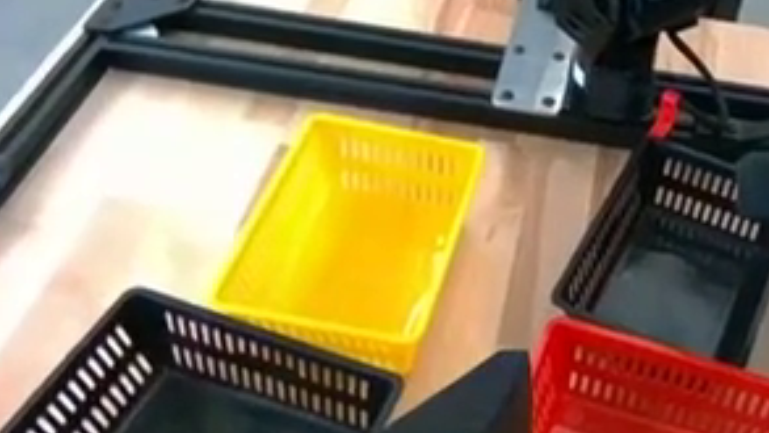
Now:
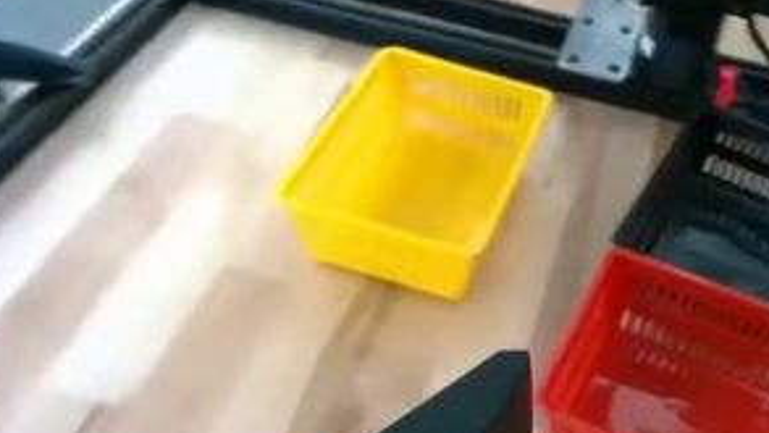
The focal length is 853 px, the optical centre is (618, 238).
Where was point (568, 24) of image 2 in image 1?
[499, 55]
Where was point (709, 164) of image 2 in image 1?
[657, 195]
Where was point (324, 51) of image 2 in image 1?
[250, 110]
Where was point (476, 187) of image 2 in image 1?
[417, 246]
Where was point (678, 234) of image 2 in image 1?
[627, 269]
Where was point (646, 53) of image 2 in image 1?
[580, 83]
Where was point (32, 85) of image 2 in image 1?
out of view
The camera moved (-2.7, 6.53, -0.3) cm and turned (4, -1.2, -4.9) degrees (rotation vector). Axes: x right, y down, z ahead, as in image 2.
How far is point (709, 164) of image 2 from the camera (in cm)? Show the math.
Match in image 1: (657, 195)
Lens distortion: small
Corrected for the turn = (657, 195) rotated by (-4, 1.2, 4.9) degrees = (676, 259)
Shift in y = 259 - 164 = 95 px
Pixels from centre = 259 - 238 = 21 px
Depth = (focal length × move down - pixels from centre × move ahead) / shift = (853 × 6.53 - 21 × (-0.3)) / 95 = (5570.09 - (-6.3)) / 95 = 5576.39 / 95 = 58.7 cm
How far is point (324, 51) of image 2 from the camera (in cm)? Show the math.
Match in image 1: (250, 110)
Lens distortion: small
Corrected for the turn = (250, 110) rotated by (-4, 1.2, 4.9) degrees = (284, 142)
Shift in y = 142 - 51 = 91 px
Pixels from centre = 142 - 238 = -96 px
Depth = (focal length × move down - pixels from centre × move ahead) / shift = (853 × 6.53 - (-96) × (-0.3)) / 91 = (5570.09 - 28.8) / 91 = 5541.29 / 91 = 60.9 cm
